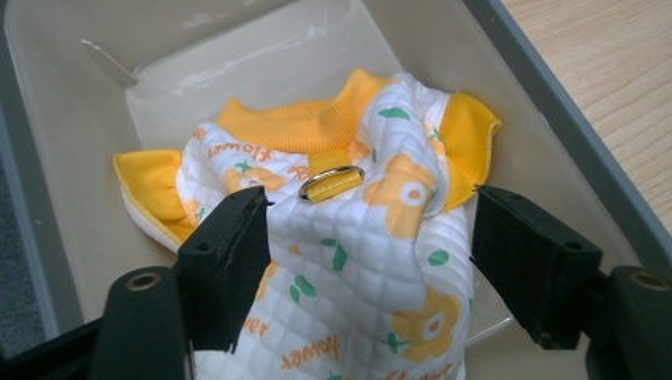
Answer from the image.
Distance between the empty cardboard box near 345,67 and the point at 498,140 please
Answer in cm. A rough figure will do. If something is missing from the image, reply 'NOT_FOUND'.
NOT_FOUND
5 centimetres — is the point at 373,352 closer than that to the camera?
Nope
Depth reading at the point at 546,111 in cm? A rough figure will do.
13 centimetres
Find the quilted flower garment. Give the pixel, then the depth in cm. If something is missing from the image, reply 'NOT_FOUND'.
357,262, 11 centimetres
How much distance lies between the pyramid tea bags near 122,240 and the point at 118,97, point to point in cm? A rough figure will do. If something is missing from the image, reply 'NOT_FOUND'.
NOT_FOUND
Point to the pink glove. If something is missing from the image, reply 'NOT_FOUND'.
NOT_FOUND
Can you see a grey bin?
Yep
